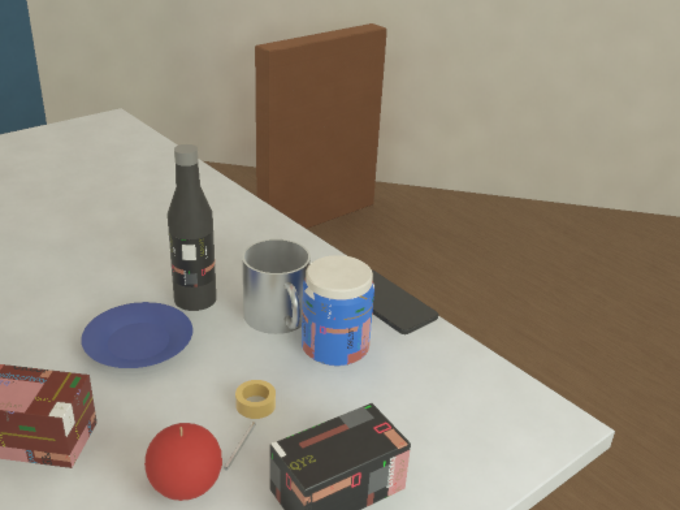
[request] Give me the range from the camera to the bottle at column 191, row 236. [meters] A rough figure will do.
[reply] 1.02
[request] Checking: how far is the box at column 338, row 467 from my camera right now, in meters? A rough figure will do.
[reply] 0.76
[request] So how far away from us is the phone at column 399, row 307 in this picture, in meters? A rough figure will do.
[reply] 1.10
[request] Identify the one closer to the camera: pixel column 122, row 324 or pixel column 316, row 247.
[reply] pixel column 122, row 324
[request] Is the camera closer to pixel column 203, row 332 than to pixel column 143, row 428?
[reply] no
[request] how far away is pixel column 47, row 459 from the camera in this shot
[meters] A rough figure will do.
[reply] 0.82
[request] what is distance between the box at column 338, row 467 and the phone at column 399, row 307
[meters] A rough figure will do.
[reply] 0.38
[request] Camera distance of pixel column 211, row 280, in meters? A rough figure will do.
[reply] 1.07
